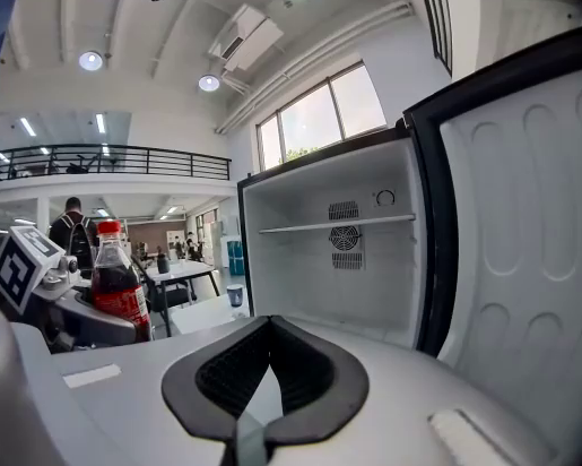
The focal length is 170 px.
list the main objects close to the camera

open fridge, cola bottle, gripper, cube with black-and-white marker

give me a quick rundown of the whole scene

A small fridge stands open and empty in front of the gripper, with a red-capped cola bottle off to the left. Behind is a bright, high-ceilinged room with white tables, a mezzanine and a person wearing a backpack.

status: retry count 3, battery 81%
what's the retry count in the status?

The retry count is 3.

How much distance separates the camera from the bottle located at column 122, row 282?

Estimated at 0.13 m.

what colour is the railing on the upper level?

The railing is black.

